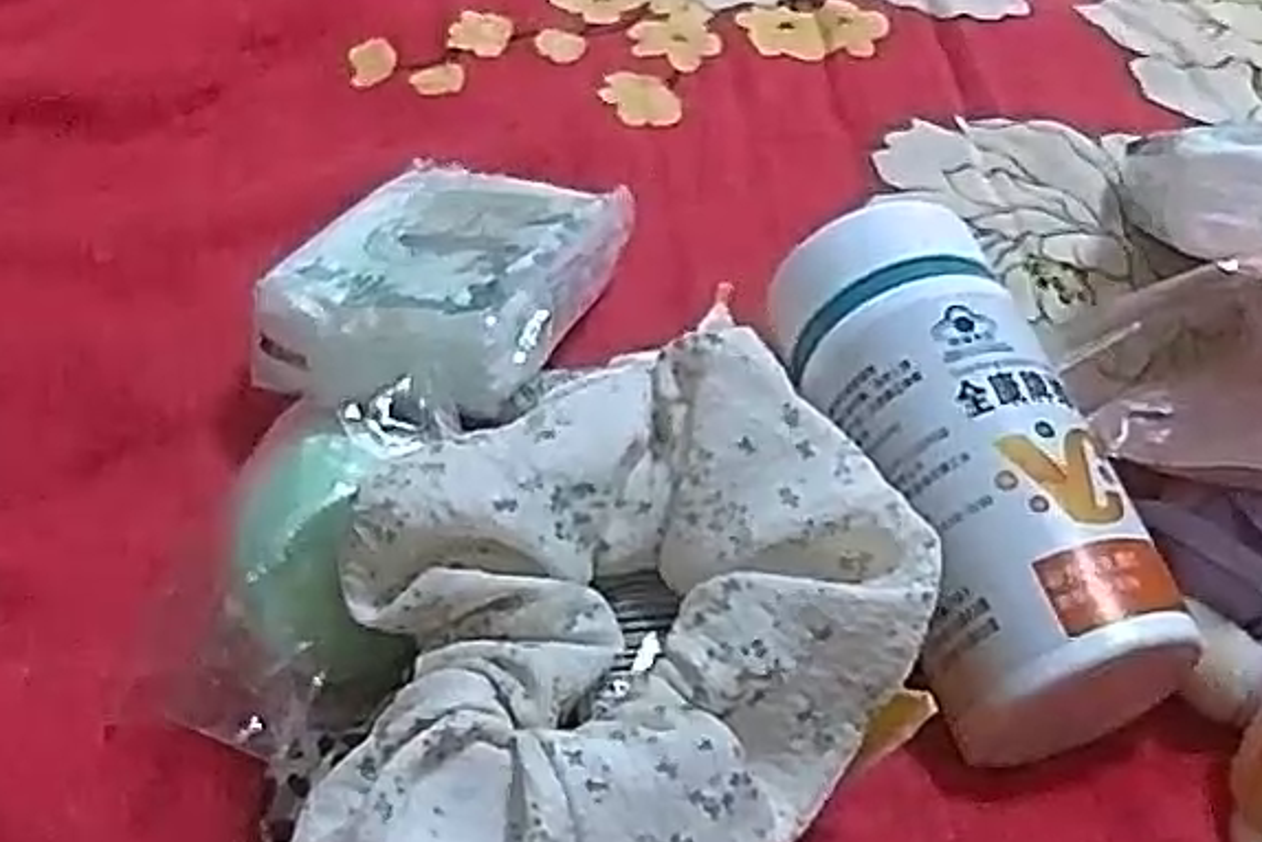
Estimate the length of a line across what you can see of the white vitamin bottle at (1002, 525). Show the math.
True size ~ 11.5 cm
Edges: (856, 209), (1100, 738)
Apparent size = sqrt((1100 - 856)**2 + (738 - 209)**2) = 583 px
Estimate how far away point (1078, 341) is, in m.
0.28
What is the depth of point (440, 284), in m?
0.25
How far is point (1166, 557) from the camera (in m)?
0.27
